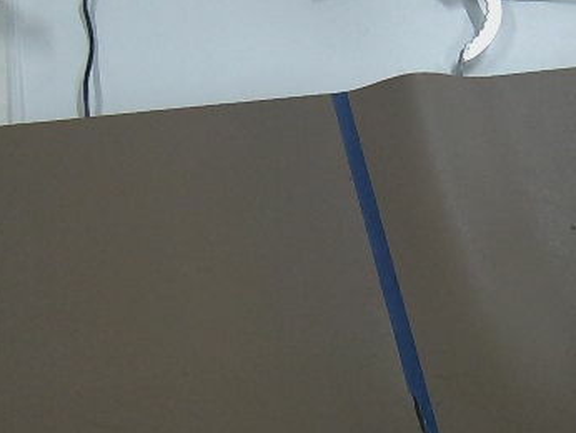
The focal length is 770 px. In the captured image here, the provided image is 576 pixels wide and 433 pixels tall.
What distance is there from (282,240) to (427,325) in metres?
0.094

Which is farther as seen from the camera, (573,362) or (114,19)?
(114,19)

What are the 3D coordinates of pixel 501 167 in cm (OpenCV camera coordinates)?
(13.1, -3.0, 47.0)

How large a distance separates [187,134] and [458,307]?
187 millimetres

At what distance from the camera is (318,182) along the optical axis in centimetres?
45.6

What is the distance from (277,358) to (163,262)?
0.269 ft

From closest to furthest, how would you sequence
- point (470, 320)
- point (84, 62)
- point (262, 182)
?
point (470, 320) < point (262, 182) < point (84, 62)

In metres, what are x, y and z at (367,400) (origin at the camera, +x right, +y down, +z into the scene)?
(0.041, 0.096, 0.395)

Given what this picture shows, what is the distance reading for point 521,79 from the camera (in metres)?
0.504

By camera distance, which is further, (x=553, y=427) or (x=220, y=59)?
(x=220, y=59)

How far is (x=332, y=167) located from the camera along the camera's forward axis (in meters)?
0.462

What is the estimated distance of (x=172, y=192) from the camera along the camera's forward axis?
0.446 metres

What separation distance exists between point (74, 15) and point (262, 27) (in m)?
0.147

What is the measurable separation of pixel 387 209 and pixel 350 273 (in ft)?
0.158

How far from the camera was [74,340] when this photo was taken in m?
0.401

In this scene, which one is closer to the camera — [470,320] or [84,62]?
[470,320]

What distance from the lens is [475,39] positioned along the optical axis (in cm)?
64.1

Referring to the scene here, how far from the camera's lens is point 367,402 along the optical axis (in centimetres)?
39.5

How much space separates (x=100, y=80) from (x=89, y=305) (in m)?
0.247

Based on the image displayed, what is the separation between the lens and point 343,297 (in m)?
0.422

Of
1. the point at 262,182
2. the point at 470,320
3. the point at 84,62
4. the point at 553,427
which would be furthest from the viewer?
the point at 84,62

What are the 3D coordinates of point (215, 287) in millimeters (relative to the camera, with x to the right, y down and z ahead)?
(-39, 38, 420)

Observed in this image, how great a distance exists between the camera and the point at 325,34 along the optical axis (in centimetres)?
64.6
